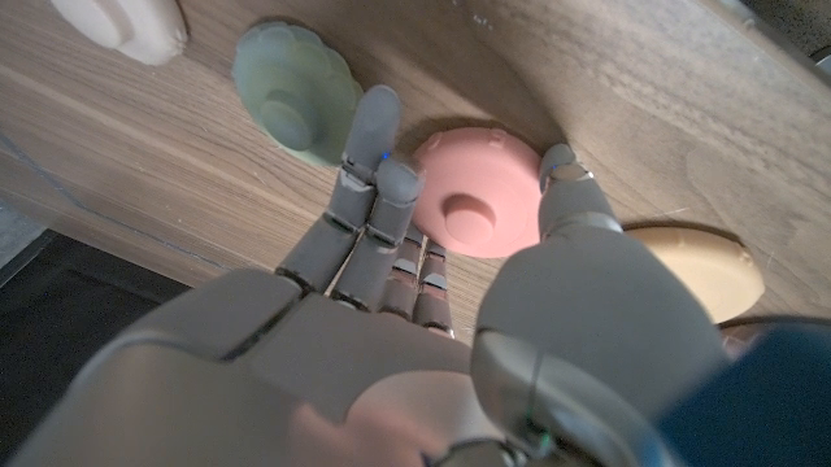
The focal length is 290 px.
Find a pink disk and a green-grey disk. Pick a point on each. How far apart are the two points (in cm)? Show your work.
Pink disk: pixel (479, 205), depth ≈ 13.2 cm
Green-grey disk: pixel (296, 88), depth ≈ 12.3 cm
Gap across the image ≈ 9.1 cm
Depth gap = 13.2 − 12.3 = 0.9 cm
Straight-line distance = √(gap across the image² + depth gap²) = √(9.1² + 0.9²) = 9.1 cm
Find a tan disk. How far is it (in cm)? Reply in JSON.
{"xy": [701, 265], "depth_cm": 14.1}
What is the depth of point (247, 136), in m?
0.189
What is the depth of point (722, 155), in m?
0.115
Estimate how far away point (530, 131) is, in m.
0.126
